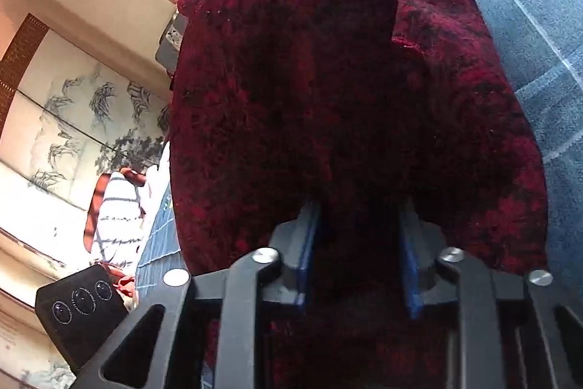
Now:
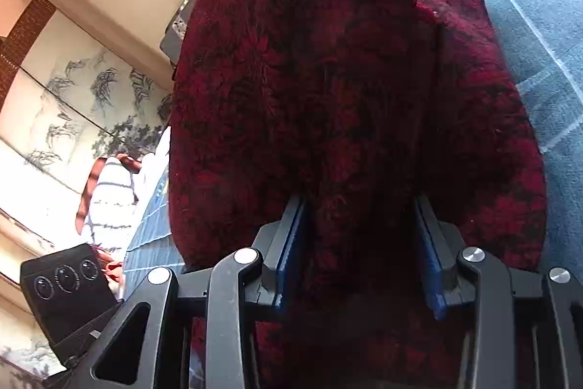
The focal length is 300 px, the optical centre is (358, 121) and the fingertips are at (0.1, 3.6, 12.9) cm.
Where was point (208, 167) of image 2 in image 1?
[209, 183]
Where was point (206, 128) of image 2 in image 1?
[202, 147]
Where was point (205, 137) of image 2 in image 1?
[203, 155]
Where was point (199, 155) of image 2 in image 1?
[198, 172]
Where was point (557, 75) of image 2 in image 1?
[565, 77]
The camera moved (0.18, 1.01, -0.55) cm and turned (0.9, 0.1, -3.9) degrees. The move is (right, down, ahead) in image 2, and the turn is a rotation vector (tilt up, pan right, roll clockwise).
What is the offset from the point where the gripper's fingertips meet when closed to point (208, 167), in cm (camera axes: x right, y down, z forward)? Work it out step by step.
Same point in image 1: (209, 183)
Lens distortion: too large to triangulate
Estimated depth ≈ 11.7 cm
Right of the camera ≈ -6.5 cm
Down from the camera ≈ 2.0 cm
Offset = (right, down, depth) - fingertips = (-6.5, 2.0, 11.7) - (0.1, 3.6, 12.9) = (-6.6, -1.6, -1.2) cm
Is that point where the fingertips would close? no
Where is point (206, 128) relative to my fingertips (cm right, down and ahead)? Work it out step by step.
Same point in image 1: (202, 147)
Lens distortion: too large to triangulate
Estimated depth ≈ 11.6 cm
Right of the camera ≈ -6.5 cm
Down from the camera ≈ 0.3 cm
Offset = (right, down, depth) - fingertips = (-6.5, 0.3, 11.6) - (0.1, 3.6, 12.9) = (-6.6, -3.3, -1.3) cm
Is that point where the fingertips would close? no
